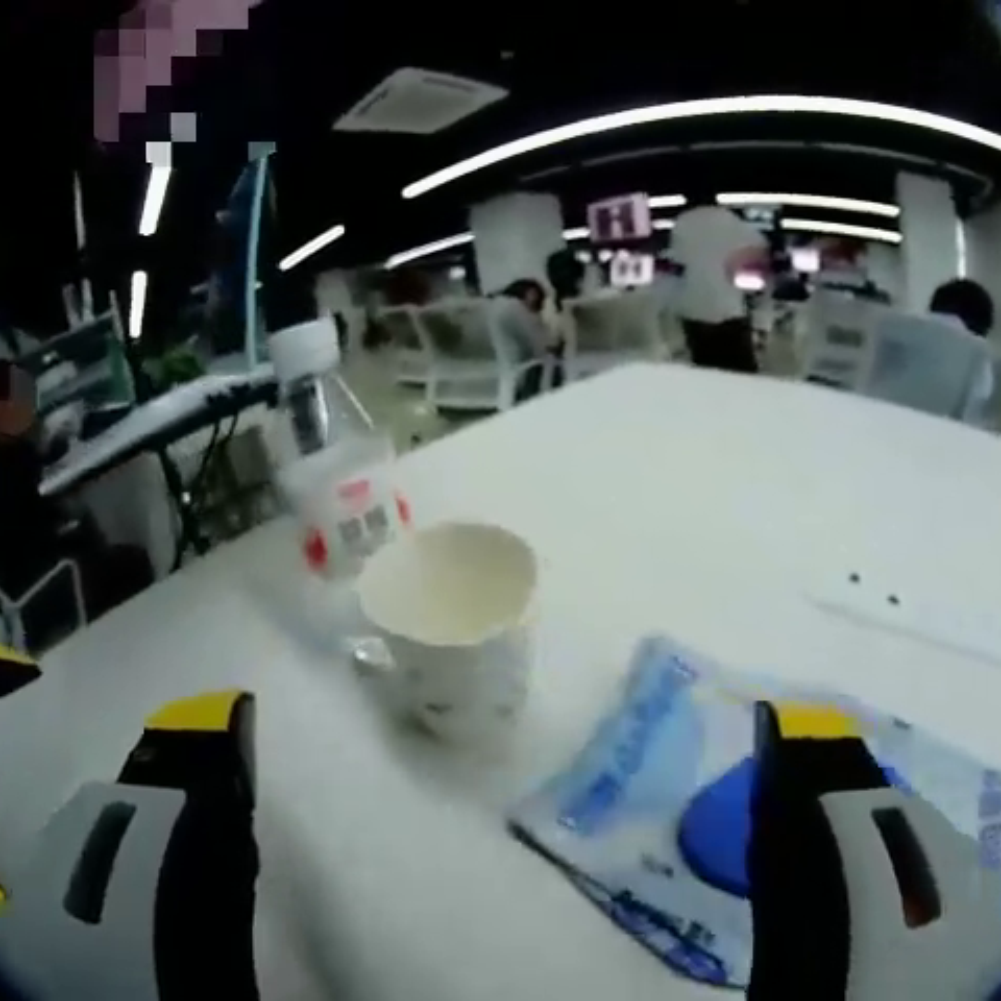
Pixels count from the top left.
To push the bottle located at (332, 459) off the nearer of the photo's left and right edges, which side of it do I poke, right or left? -> right
Where would you grab the bottle located at (332, 459), its left or right side, to pull it out toward the nearest side edge of the image? -> left
